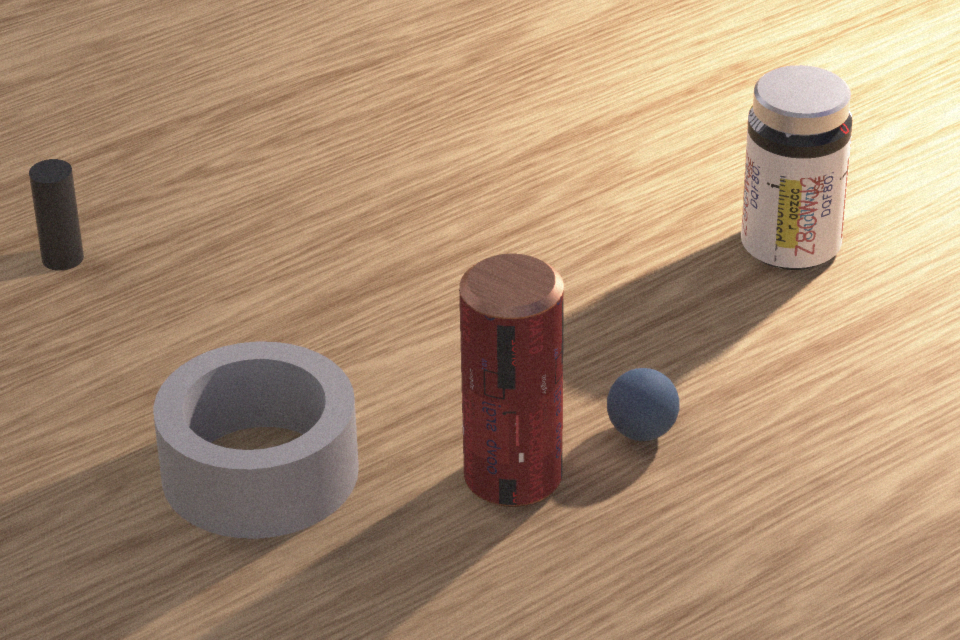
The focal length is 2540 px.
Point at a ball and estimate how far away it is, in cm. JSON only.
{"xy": [643, 404], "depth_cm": 136.9}
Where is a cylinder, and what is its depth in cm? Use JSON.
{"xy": [56, 214], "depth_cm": 150.3}
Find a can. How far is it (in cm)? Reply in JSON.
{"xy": [512, 379], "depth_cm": 129.5}
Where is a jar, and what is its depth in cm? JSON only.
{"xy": [796, 167], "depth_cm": 146.5}
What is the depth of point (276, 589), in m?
1.306
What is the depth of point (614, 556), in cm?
132.2
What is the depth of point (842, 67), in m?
1.696
